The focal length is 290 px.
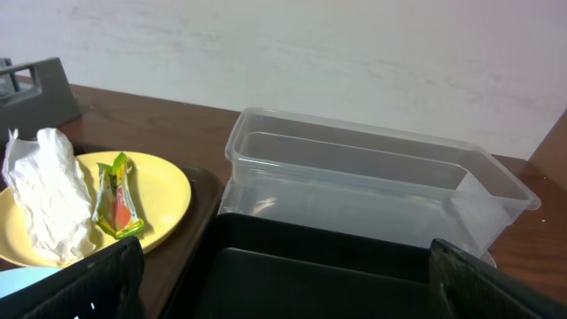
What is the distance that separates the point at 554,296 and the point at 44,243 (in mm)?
534

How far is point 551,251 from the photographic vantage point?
38.6cm

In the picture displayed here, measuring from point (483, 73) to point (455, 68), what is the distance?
0.057 meters

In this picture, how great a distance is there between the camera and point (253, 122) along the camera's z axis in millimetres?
374

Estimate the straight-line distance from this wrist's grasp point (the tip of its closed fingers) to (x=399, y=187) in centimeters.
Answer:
21.1

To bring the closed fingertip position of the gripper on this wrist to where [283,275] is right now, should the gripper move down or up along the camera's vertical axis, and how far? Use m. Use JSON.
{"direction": "down", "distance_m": 0.082}

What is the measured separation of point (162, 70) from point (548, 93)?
78.2cm

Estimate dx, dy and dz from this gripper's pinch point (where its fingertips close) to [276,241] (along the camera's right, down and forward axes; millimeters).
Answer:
(-4, 52, 204)

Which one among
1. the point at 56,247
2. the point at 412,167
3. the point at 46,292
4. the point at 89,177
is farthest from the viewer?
the point at 412,167

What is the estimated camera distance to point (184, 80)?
595 mm

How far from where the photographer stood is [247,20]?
1.742 ft

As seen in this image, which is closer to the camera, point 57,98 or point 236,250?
point 236,250

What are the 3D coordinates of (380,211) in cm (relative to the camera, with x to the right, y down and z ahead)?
(10.2, 5.4, 29.3)

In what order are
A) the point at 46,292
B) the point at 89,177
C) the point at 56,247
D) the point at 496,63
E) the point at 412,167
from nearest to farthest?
1. the point at 46,292
2. the point at 56,247
3. the point at 89,177
4. the point at 412,167
5. the point at 496,63

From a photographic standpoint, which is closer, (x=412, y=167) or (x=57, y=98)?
(x=412, y=167)

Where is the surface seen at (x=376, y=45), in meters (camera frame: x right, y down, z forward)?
(0.181, -0.213, 0.543)

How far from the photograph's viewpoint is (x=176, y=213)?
12.70 inches

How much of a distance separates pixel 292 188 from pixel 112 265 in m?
0.213

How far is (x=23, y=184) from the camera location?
0.987ft

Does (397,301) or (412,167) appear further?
(412,167)

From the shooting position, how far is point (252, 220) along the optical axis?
292 millimetres

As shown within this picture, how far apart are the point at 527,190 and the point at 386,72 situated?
0.345 m

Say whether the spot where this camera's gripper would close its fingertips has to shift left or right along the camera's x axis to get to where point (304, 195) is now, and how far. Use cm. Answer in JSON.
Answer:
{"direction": "right", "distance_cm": 2.4}

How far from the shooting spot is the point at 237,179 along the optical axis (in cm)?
28.4

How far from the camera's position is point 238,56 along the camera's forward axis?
1.853 ft

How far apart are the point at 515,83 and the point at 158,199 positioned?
0.681 meters

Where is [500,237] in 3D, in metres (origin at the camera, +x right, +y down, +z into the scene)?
(0.307, 0.110, 0.397)
